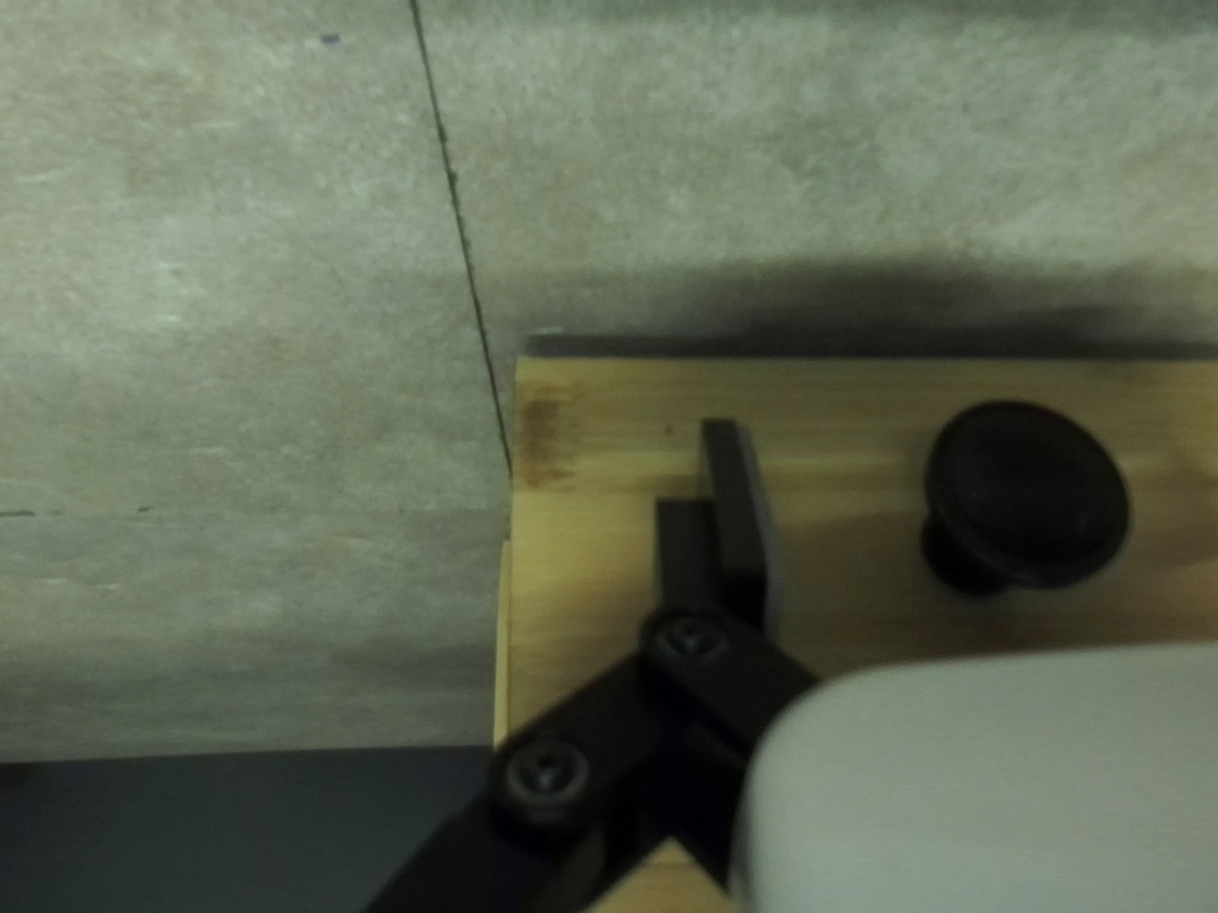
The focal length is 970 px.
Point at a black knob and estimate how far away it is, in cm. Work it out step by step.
Pixel: (1027, 493)
Opposite edges: (926, 498), (1128, 498)
Size in the image = 1128 − 926 = 202 px
Actual size ≈ 3.3 cm
Distance from the camera = focal length × actual size / size in the image = 970 × 3.3 / 202 = 15.8 cm
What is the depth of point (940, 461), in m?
0.16
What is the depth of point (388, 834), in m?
0.51
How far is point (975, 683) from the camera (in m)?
0.08
